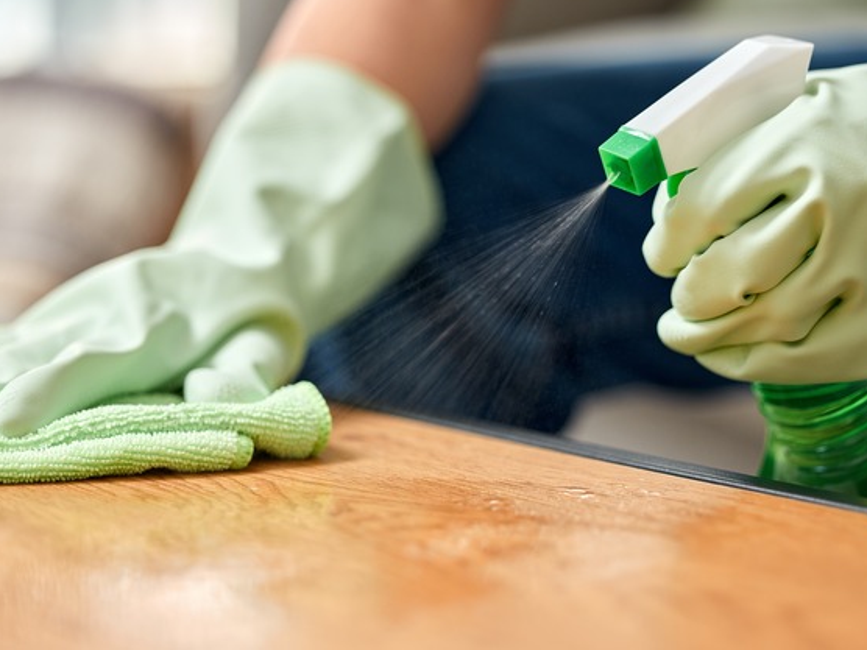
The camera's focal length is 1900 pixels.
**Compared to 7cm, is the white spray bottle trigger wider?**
no

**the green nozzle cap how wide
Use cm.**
2.2cm

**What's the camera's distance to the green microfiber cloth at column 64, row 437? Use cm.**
75.0cm

